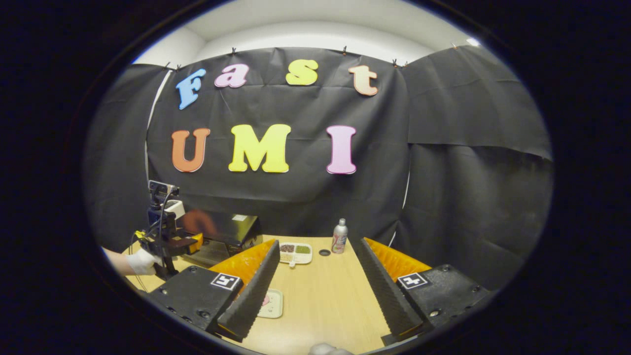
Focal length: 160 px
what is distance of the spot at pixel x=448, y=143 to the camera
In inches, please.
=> About 20.5 in.
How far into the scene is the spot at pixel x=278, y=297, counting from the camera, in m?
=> The camera is 0.359 m from the spot at pixel x=278, y=297.
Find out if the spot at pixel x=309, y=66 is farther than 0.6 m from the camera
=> yep
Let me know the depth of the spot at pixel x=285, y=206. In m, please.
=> About 0.828 m.
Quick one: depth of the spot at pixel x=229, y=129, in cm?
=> It's roughly 76.5 cm from the lens.
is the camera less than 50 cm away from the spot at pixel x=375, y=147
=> nope
